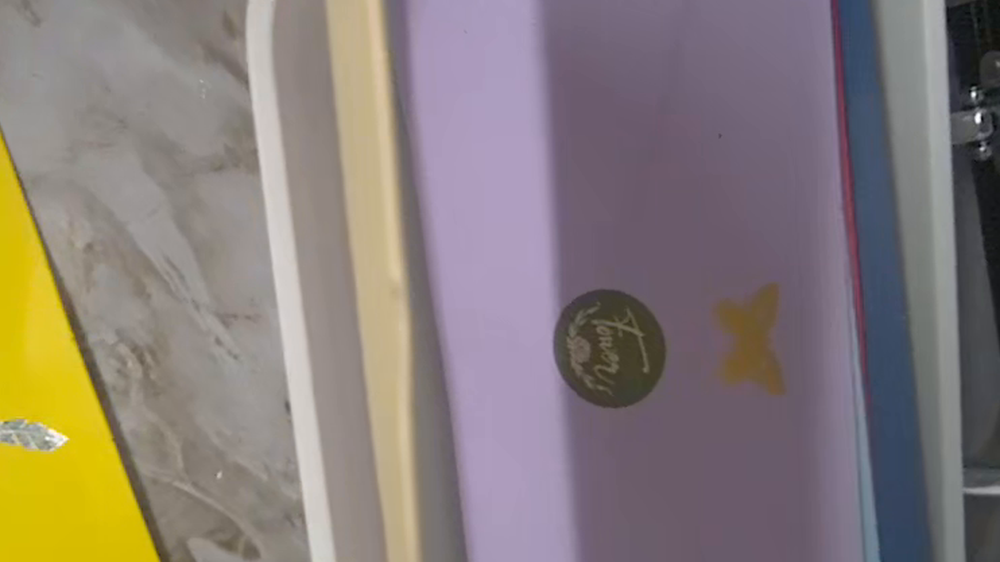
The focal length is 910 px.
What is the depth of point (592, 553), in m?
0.246
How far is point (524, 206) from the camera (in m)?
0.234
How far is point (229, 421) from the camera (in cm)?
26.8
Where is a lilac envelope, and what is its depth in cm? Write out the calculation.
Location: (661, 328)
Opposite edges: (436, 325), (851, 295)
Apparent size = √((851 − 436)² + (325 − 295)²) = 416 px
True size ≈ 10.5 cm
Depth = focal length × true size / apparent size = 910 × 10.5 / 416 = 23.0 cm
